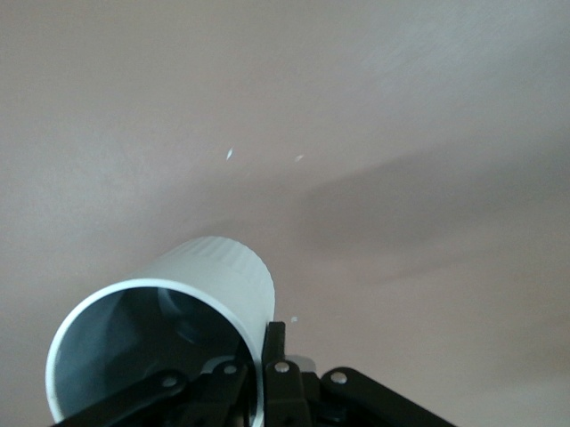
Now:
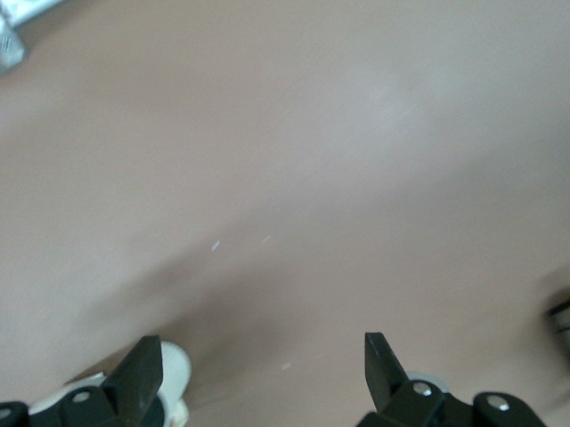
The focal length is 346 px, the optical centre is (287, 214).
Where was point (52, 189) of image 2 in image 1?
[17, 35]
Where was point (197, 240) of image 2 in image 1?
[204, 143]
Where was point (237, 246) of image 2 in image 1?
[255, 161]
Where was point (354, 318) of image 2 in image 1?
[390, 283]
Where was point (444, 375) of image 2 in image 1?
[486, 373]
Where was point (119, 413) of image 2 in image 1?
on the gripper
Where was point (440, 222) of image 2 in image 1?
[552, 182]
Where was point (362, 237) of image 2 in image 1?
[431, 182]
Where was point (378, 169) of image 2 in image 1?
[483, 84]
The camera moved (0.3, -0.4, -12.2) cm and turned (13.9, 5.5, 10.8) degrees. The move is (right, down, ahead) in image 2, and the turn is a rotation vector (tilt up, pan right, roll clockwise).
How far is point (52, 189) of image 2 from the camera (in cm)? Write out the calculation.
In image 1: (17, 35)
Lens distortion: small
With the camera's turn undone = (17, 35) rotated by (-13.9, -5.5, -10.8) degrees = (-39, 176)
Shift in x = -39 - 52 = -91 px
Pixels from centre = -39 - 287 = -326 px
Depth = (focal length × move right - pixels from centre × move ahead) / shift = (346 × 0.3 - (-326) × (-12.2)) / (-91) = (103.8 - 3977.2) / (-91) = -3873.4 / (-91) = 42.6 cm
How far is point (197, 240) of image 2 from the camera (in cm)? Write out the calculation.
In image 1: (204, 143)
Lens distortion: small
With the camera's turn undone = (204, 143) rotated by (-13.9, -5.5, -10.8) degrees = (165, 247)
Shift in x = 165 - 197 = -32 px
Pixels from centre = 165 - 287 = -122 px
Depth = (focal length × move right - pixels from centre × move ahead) / shift = (346 × 0.3 - (-122) × (-12.2)) / (-32) = (103.8 - 1488.4) / (-32) = -1384.6 / (-32) = 43.3 cm
